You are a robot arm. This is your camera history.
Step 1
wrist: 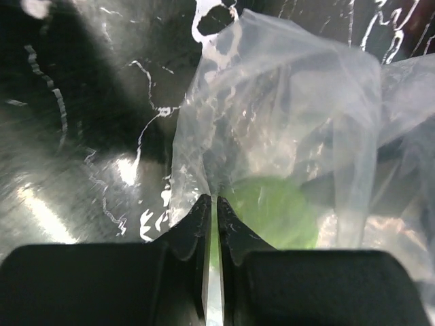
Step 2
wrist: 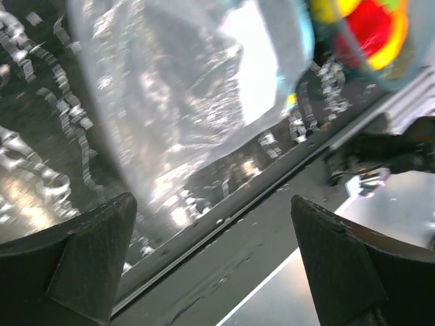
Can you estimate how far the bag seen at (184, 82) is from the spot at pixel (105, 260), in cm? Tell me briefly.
Looks like 27.6 cm.

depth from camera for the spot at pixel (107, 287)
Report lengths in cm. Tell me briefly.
Around 11.1 cm.

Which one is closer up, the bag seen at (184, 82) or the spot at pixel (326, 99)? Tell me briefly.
The bag seen at (184, 82) sits closer.

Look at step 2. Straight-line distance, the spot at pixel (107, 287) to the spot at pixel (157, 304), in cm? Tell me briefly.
Looks like 28.2 cm.

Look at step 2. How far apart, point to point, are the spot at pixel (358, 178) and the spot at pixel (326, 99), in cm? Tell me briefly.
18.0 cm or so.

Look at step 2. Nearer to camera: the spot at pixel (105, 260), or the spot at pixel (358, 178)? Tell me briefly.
The spot at pixel (105, 260) is closest.

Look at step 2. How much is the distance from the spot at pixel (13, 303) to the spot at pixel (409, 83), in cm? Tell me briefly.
About 74.0 cm, straight-line.

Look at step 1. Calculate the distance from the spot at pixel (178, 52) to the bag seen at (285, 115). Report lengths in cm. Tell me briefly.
About 9.7 cm apart.

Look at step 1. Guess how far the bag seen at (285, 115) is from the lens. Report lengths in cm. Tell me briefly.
17.9 cm.

